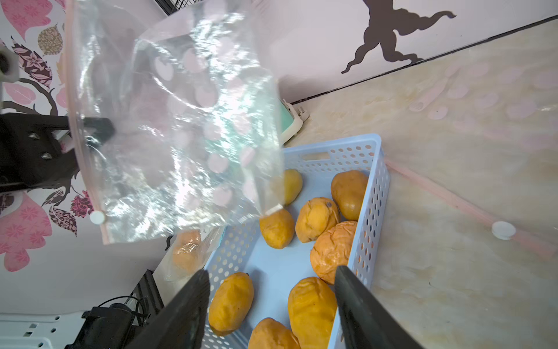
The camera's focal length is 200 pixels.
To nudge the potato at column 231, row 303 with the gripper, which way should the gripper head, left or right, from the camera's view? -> left
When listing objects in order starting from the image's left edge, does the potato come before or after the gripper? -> before
